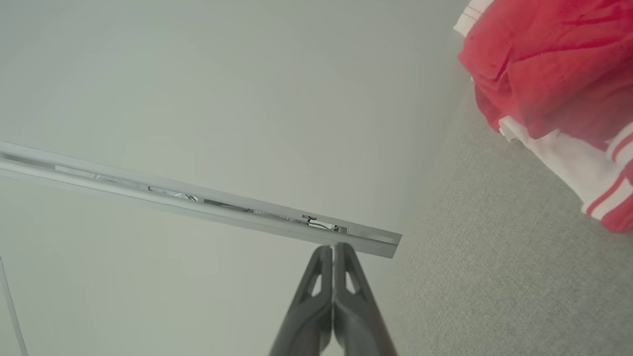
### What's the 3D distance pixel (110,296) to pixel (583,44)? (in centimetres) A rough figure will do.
About 105 cm apart.

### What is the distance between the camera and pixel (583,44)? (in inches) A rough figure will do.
It's about 5 in away.

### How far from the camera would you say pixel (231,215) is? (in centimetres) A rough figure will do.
It's roughly 77 cm from the lens.

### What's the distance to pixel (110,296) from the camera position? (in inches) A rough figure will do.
The camera is 33 in from pixel (110,296).

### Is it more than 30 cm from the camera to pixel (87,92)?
Yes

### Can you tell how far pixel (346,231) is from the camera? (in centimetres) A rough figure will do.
Somewhere near 77 cm.

